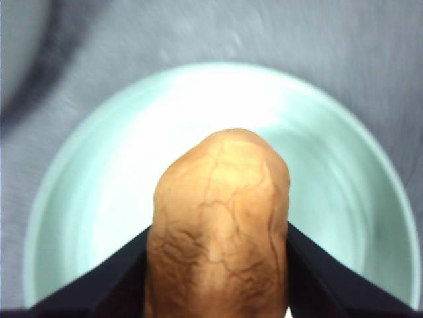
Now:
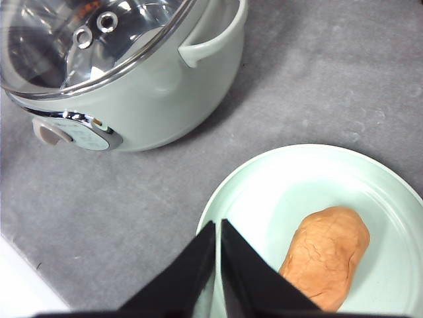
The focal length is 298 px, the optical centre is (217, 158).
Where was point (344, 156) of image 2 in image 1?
[216, 75]
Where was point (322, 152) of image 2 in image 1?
[187, 79]
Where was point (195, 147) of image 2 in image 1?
[20, 134]
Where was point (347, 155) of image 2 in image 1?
[220, 72]
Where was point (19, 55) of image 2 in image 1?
out of view
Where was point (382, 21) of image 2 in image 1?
out of view
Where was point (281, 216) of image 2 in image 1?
hidden
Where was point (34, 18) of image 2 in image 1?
out of view
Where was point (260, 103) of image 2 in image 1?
[98, 45]
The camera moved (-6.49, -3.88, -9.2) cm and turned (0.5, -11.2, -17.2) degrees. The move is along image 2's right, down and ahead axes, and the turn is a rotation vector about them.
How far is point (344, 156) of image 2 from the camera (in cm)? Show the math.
Match in image 1: (216, 75)
Lens distortion: small
Corrected for the turn = (216, 75) rotated by (-0.5, 11.2, 17.2) degrees = (299, 88)
Disparity in y = 88 - 156 = -68 px
Pixels from centre = 88 - 158 = -70 px
Depth = (focal length * move down - pixels from centre * move ahead) / disparity = (298 * (-3.88) - (-70) * (-9.2)) / (-68) = (-1156.24 - 644) / (-68) = -1800.24 / (-68) = 26.5 cm
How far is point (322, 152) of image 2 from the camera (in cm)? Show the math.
Match in image 1: (187, 79)
Lens distortion: small
Corrected for the turn = (187, 79) rotated by (-0.5, 11.2, 17.2) degrees = (269, 85)
Disparity in y = 85 - 152 = -67 px
Pixels from centre = 85 - 158 = -73 px
Depth = (focal length * move down - pixels from centre * move ahead) / disparity = (298 * (-3.88) - (-73) * (-9.2)) / (-67) = (-1156.24 - 671.6) / (-67) = -1827.84 / (-67) = 27.3 cm
